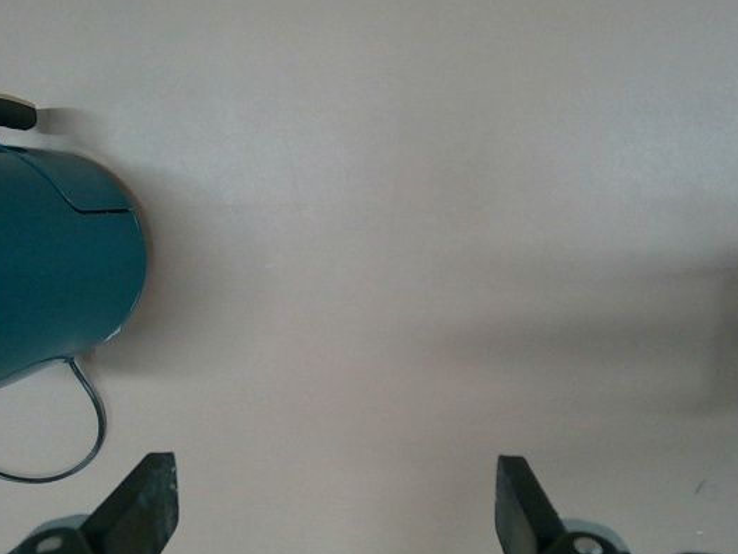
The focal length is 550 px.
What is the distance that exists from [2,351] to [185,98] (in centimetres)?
32.9

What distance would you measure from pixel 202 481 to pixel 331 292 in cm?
28.8

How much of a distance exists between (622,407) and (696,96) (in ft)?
1.16

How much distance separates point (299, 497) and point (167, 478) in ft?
1.83

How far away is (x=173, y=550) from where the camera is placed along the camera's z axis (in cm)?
67.9

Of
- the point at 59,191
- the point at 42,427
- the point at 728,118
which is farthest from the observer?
the point at 42,427

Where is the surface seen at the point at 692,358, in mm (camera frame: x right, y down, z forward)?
(371, 93, 616)

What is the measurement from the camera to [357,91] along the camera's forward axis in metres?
0.59

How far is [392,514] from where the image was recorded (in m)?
0.66

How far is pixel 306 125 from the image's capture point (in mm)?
601

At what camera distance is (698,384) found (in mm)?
620

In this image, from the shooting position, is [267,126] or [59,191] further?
[267,126]

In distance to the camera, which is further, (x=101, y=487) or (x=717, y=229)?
(x=101, y=487)

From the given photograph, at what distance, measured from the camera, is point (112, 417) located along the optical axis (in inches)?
25.93

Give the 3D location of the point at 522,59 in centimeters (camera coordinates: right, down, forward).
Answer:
(16.4, -23.3, 58.2)

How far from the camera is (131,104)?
1.986 feet

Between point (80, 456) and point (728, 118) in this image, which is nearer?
point (728, 118)

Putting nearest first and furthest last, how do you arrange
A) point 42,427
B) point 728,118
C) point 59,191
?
point 59,191
point 728,118
point 42,427

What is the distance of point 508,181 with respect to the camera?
599 mm

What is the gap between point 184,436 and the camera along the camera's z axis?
2.156 feet

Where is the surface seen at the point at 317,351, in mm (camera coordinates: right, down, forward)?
(-60, 87, 634)

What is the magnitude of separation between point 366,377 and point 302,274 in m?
0.14

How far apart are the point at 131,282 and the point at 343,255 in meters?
0.23
